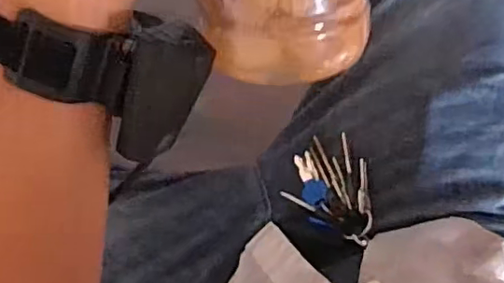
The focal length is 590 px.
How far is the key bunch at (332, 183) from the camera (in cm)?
50.5
